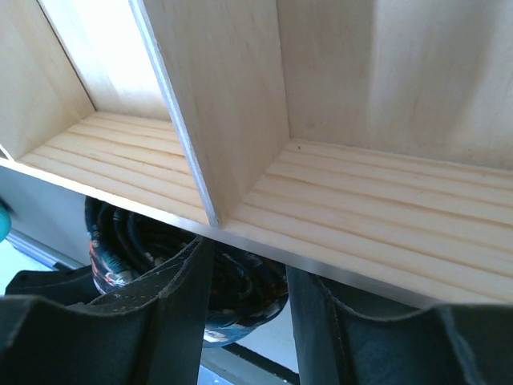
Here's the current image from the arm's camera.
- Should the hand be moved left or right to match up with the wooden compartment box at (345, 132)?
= right
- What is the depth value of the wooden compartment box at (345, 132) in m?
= 0.100
